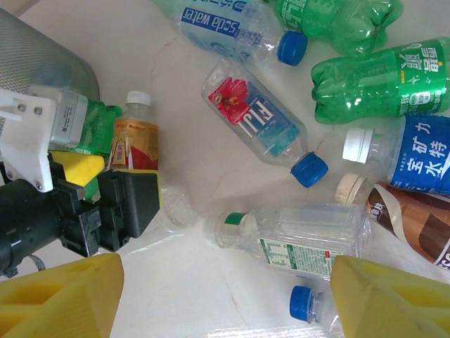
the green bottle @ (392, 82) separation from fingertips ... 212 millimeters
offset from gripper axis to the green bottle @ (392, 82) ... right by 134 millimeters, up by 35 millimeters
